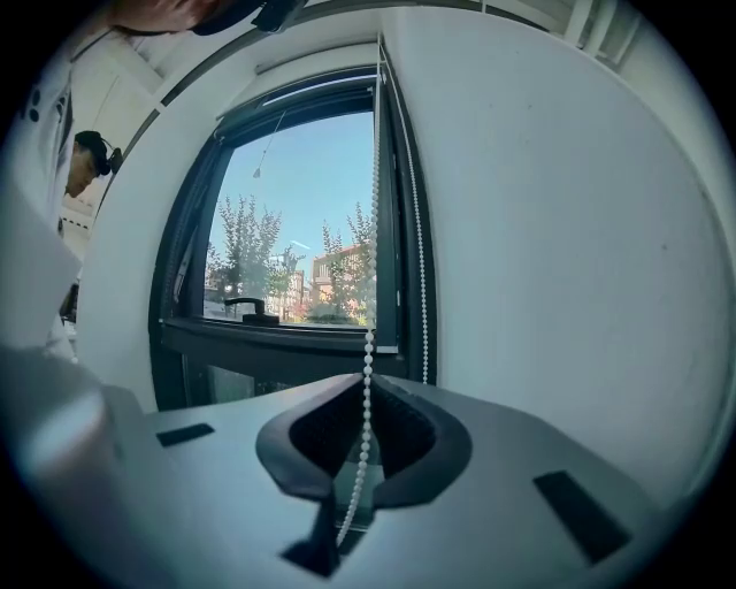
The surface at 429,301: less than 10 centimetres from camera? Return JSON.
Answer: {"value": false}
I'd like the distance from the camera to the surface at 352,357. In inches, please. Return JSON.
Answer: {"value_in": 10.5}
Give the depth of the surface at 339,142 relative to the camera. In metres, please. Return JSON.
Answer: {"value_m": 0.416}
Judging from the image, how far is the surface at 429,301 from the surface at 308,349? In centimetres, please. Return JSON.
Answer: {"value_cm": 20.5}
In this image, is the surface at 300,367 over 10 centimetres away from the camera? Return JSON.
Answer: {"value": true}
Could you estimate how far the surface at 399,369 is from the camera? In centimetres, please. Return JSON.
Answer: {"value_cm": 25.6}
